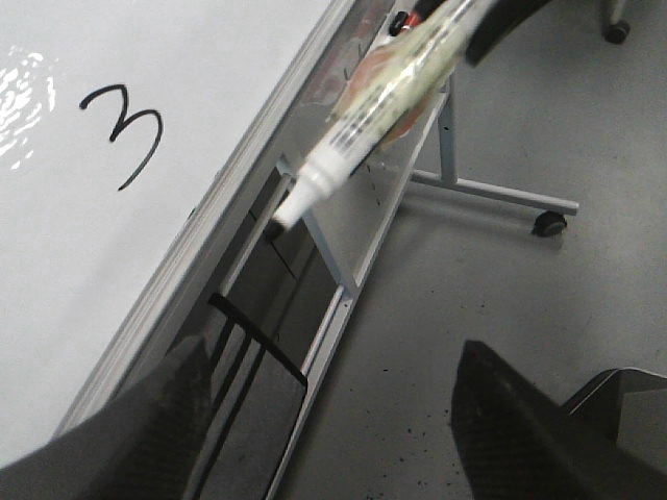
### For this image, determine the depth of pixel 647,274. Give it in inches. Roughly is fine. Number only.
43

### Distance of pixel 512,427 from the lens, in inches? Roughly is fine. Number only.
3

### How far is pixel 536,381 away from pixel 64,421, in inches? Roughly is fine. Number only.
36

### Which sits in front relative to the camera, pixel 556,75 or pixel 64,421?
pixel 64,421

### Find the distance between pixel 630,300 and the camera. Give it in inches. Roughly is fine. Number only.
42

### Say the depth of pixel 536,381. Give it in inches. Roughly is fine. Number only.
40

